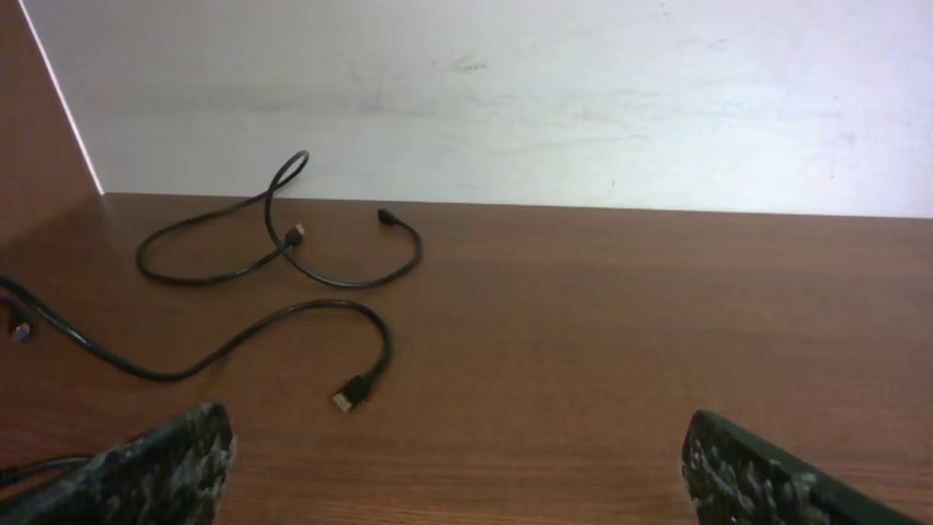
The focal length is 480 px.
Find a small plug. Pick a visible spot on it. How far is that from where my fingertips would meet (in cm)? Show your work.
Where the fingertips would meet: at (463, 431), depth ≈ 9.5 cm
Small plug: at (352, 395), depth ≈ 32.8 cm
Forward = object depth − fingertip depth = 32.8 − 9.5 = 23.3 cm
Right of the fingertips ≈ -8.0 cm
Down from the fingertips ≈ 5.8 cm
Total distance = √(forward² + right² + down²) = √(23.3² + (-8.0)² + 5.8²) = 25.3 cm
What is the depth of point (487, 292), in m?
0.45
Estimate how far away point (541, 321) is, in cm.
40.9
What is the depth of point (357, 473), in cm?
28.0
